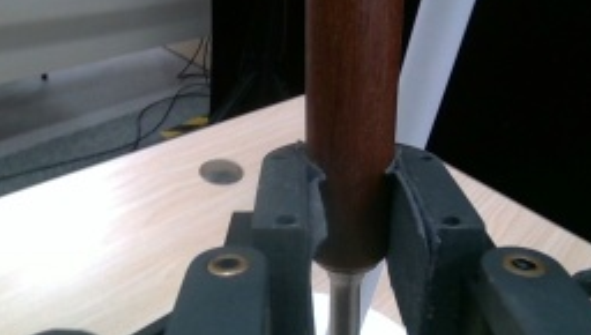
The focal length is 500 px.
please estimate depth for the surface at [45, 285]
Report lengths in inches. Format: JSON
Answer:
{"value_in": 15.8}
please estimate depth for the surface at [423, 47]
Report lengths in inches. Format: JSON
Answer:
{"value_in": 7.6}
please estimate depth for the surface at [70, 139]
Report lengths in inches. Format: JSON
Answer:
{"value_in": 64.4}
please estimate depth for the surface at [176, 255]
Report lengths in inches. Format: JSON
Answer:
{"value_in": 17.8}
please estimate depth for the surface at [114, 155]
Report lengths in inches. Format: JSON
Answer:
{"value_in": 63.4}
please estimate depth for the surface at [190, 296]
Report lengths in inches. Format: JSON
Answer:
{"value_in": 2.5}
